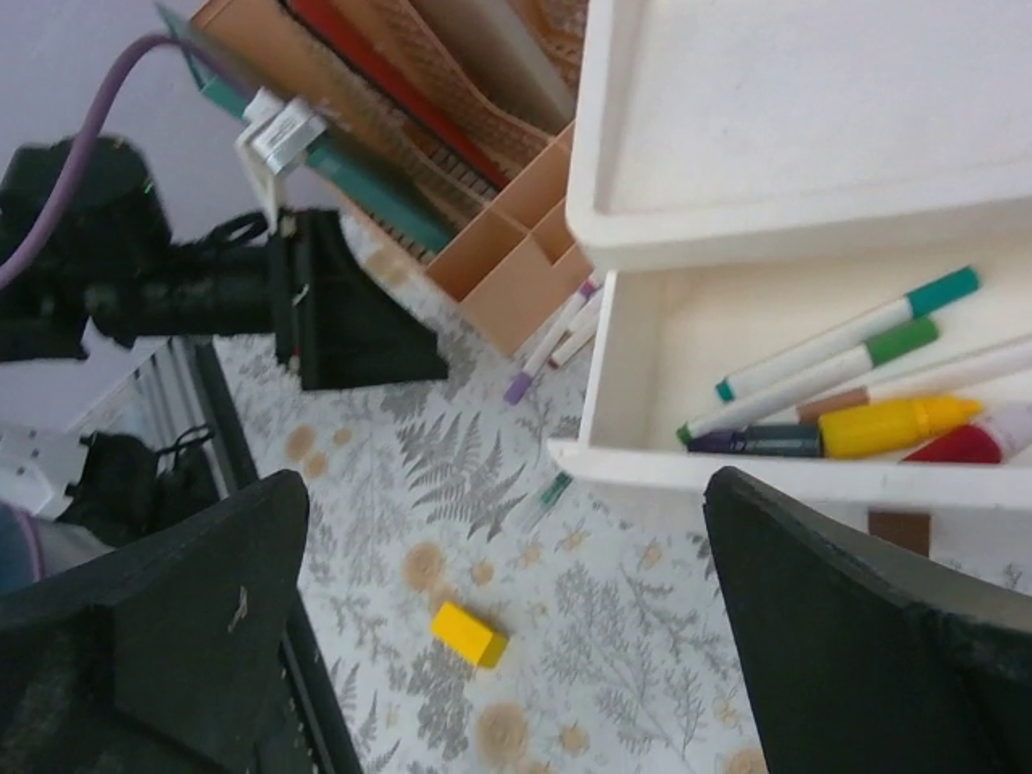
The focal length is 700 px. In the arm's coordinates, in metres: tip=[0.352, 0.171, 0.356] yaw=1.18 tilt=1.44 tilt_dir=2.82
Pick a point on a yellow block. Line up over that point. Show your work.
Yellow block: pixel (458, 628)
Spot straight below the gripper: (769, 695)
Offset right in the image ≈ -0.203 m
Offset up in the image ≈ 0.057 m
Image right, in the arm's axes = (cos(yaw), sin(yaw)) = (cos(1.18), sin(1.18)) = (0.381, 0.925)
Image up, in the arm's axes = (-sin(yaw), cos(yaw)) = (-0.925, 0.381)
Move = offset right × image right + offset up × image up = -0.203 × (0.381, 0.925) + 0.057 × (-0.925, 0.381) = (-0.130, -0.166) m
Target = tip + move = (0.352, 0.171) + (-0.130, -0.166) = (0.222, 0.005) m
Distance to move = √((-0.130)² + (-0.166)²) = 0.211 m
Lined up already (within 0.02 m)? 0.211 ≥ 0.02, so no
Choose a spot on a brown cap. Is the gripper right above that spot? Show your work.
Brown cap: pixel (847, 399)
Spot straight below the gripper: (769, 695)
Offset right in the image ≈ 0.077 m
Offset up in the image ≈ 0.096 m
Image right, in the arm's axes = (cos(yaw), sin(yaw)) = (cos(1.18), sin(1.18)) = (0.381, 0.925)
Image up, in the arm's axes = (-sin(yaw), cos(yaw)) = (-0.925, 0.381)
Move = offset right × image right + offset up × image up = 0.077 × (0.381, 0.925) + 0.096 × (-0.925, 0.381) = (-0.059, 0.108) m
Target = tip + move = (0.352, 0.171) + (-0.059, 0.108) = (0.293, 0.279) m
Distance to move = √((-0.059)² + 0.108²) = 0.123 m
Lined up (within 0.02 m)? 0.123 ≥ 0.02, so no
